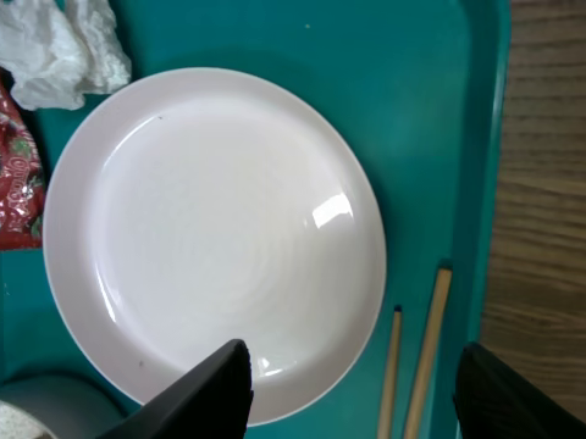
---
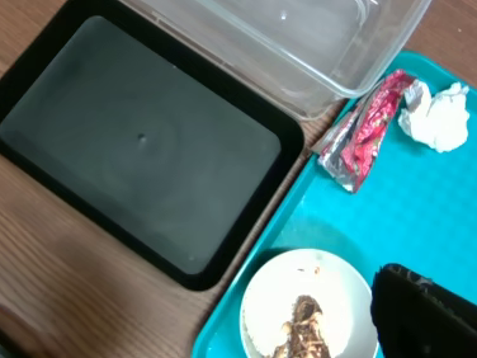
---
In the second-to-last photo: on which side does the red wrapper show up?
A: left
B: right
A
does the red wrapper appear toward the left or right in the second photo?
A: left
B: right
B
